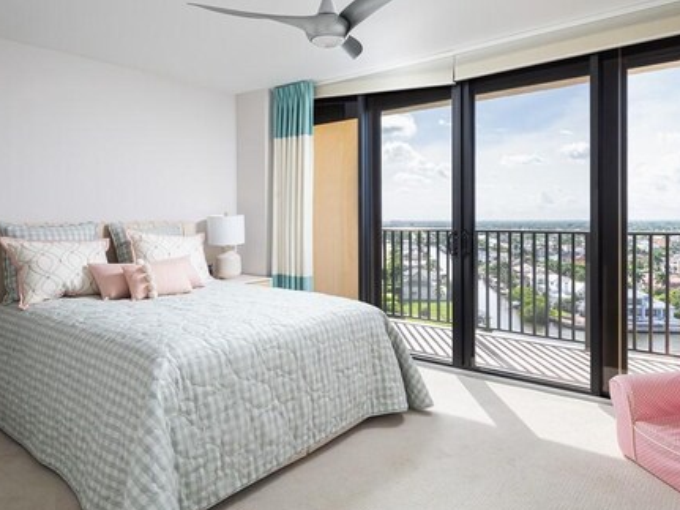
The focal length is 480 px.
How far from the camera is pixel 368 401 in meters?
2.74

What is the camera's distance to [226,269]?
4261 mm

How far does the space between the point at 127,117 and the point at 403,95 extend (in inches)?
89.1

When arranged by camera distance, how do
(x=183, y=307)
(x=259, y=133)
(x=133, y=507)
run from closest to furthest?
(x=133, y=507)
(x=183, y=307)
(x=259, y=133)

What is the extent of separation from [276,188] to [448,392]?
240cm

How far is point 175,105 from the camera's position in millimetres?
4239

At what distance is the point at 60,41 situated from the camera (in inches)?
128

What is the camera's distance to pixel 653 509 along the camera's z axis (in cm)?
195

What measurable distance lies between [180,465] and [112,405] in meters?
0.35

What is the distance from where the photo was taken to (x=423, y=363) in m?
4.01

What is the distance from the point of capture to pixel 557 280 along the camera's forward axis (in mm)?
4345

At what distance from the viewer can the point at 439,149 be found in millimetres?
4505

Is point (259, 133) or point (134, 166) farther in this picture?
point (259, 133)

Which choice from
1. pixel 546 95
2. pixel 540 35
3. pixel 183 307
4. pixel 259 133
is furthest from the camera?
pixel 259 133

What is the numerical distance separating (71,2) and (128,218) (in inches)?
66.5

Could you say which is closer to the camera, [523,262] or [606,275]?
[606,275]

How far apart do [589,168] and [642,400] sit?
5.21 ft

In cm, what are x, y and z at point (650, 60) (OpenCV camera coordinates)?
(191, -119, 299)

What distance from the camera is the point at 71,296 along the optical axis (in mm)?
2999

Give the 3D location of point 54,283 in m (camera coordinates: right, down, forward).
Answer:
(-1.73, 0.17, 2.91)

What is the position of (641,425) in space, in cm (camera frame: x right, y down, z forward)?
(141, 80, 230)

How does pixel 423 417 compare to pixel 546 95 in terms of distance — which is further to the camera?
pixel 546 95

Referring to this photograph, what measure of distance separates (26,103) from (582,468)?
158 inches
